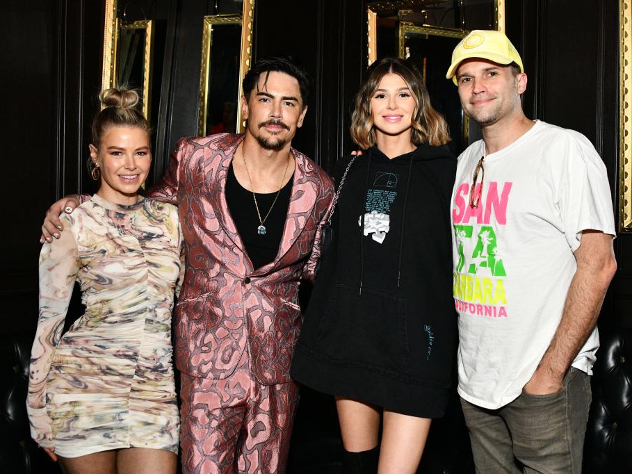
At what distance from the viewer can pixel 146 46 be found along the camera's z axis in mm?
3408

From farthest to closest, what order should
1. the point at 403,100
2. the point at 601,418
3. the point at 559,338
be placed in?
the point at 601,418 > the point at 403,100 > the point at 559,338

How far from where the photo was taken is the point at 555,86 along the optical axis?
3.12m

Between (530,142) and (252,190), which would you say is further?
(252,190)

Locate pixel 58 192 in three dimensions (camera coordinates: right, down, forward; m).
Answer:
(-1.15, -0.20, 3.10)

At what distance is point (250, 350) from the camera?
7.66ft

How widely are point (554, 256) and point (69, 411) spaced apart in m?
1.54

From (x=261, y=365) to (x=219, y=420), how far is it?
8.9 inches

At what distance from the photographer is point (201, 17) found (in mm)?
3532

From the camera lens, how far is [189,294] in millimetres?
2398

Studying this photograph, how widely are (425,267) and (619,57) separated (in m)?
1.49

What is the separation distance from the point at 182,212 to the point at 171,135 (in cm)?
116

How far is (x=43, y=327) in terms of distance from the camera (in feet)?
7.11

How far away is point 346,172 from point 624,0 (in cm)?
150

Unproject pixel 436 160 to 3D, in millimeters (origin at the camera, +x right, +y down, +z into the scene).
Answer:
(416, -264, 2387)

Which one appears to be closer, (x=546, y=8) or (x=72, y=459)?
(x=72, y=459)

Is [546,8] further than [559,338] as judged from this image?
Yes

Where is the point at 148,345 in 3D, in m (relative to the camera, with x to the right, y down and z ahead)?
(-0.54, 0.35, 2.23)

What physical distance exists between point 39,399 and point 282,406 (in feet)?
2.59

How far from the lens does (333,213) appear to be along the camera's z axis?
8.13 ft

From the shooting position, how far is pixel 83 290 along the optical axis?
224cm

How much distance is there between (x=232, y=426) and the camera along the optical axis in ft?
7.65

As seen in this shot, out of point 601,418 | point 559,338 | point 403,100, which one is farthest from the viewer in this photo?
point 601,418
